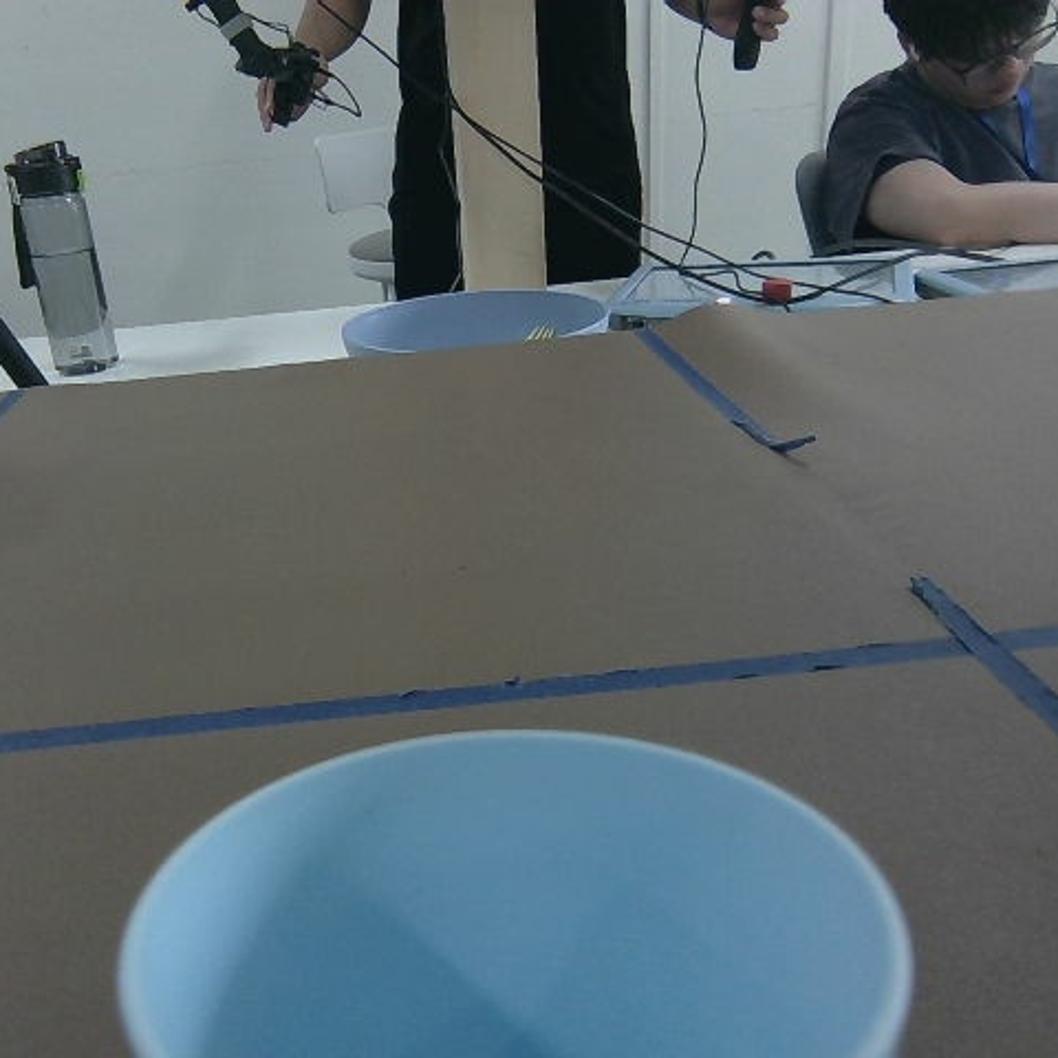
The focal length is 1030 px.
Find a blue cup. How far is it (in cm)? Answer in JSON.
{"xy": [532, 893], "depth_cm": 17.2}
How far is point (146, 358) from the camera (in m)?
1.159
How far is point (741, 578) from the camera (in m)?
0.348
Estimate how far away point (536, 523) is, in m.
0.404
